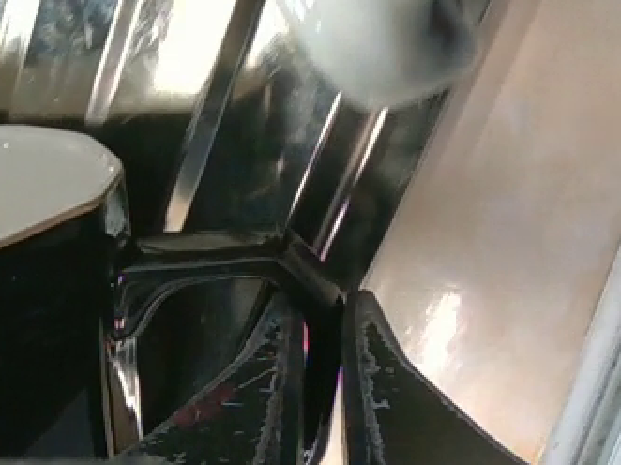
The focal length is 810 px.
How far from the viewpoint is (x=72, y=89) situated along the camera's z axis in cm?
17.1

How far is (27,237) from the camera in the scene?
4.87 inches

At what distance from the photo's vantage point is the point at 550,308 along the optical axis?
167 mm

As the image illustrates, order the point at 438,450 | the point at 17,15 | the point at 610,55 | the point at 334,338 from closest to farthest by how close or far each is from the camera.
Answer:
the point at 438,450, the point at 334,338, the point at 610,55, the point at 17,15

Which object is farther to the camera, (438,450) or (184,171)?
(184,171)

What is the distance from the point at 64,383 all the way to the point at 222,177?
0.06m

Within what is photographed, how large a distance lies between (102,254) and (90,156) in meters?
0.03

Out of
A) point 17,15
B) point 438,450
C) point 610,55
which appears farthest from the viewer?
point 17,15

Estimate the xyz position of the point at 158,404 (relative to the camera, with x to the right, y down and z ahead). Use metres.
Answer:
(-0.029, 0.033, 0.161)

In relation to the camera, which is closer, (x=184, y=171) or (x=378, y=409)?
(x=378, y=409)

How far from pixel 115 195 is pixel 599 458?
0.406 ft

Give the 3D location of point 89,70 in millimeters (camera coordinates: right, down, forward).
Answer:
(-46, -34, 169)

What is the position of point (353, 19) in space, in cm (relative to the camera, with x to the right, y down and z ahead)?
(0.5, -2.3, 8.7)

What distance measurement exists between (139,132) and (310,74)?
0.04 meters

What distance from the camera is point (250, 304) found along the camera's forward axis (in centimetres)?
15.7

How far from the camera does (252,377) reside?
0.10 m

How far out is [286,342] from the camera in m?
0.12

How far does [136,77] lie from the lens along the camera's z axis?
6.59 inches

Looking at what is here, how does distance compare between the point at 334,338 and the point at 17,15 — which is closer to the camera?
the point at 334,338

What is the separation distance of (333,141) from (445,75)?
7.0 cm

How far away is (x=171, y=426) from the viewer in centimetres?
8.7

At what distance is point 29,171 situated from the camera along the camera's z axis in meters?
0.15
